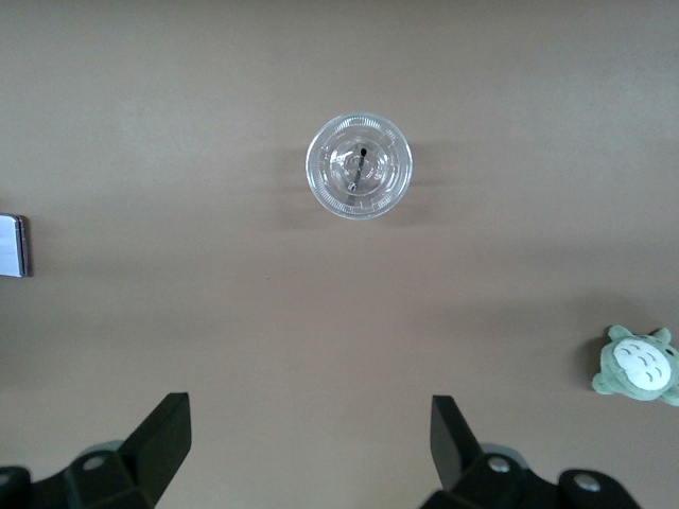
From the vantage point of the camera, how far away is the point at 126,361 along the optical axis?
1.957ft

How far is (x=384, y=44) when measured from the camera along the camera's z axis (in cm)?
49.0

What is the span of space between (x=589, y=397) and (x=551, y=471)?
12.5cm

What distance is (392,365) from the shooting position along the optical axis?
1.870ft

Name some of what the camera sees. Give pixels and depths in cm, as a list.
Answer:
- green plush (639, 366): 48.5 cm

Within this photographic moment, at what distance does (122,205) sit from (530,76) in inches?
21.49

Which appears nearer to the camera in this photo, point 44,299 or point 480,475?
point 480,475

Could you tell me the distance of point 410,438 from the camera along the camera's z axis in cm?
59.0

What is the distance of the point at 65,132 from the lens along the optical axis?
0.537 meters

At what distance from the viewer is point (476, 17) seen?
478 millimetres

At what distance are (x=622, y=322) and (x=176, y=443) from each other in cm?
58.4

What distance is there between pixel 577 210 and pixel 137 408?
26.60 inches

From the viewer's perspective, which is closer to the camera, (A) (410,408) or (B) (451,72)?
(B) (451,72)

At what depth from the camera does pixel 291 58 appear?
1.642 feet

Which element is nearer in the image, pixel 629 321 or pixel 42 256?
pixel 629 321

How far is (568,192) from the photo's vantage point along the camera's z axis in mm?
509

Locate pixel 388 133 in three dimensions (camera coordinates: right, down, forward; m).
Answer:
(0.042, -0.112, 0.373)

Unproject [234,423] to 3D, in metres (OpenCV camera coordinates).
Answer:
(-0.159, 0.248, 0.605)
